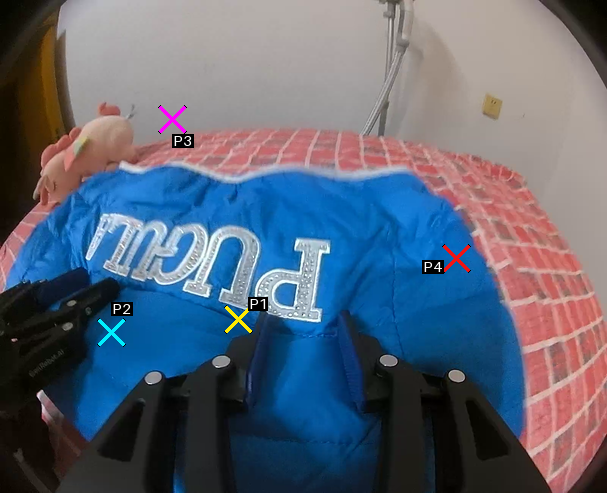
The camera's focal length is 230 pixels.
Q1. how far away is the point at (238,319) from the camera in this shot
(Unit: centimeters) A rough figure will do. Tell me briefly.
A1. The scene depth at the point at (238,319) is 12 centimeters.

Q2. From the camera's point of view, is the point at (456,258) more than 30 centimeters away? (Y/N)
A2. N

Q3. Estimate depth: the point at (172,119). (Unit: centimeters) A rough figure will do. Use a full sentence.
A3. From the lens, the point at (172,119) is about 82 centimeters away.

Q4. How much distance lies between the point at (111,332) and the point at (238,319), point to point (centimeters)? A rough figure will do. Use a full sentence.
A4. The straight-line distance between the point at (111,332) and the point at (238,319) is 8 centimeters.

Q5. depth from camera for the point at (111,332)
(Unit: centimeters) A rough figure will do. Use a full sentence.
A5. Measured from the camera, the point at (111,332) is 10 centimeters away.

